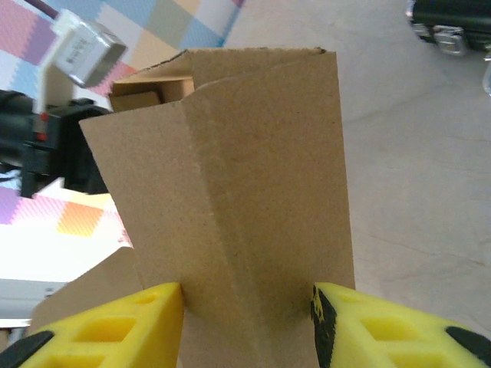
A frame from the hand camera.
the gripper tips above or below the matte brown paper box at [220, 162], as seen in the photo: below
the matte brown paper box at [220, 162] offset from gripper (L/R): left by 0.6 cm
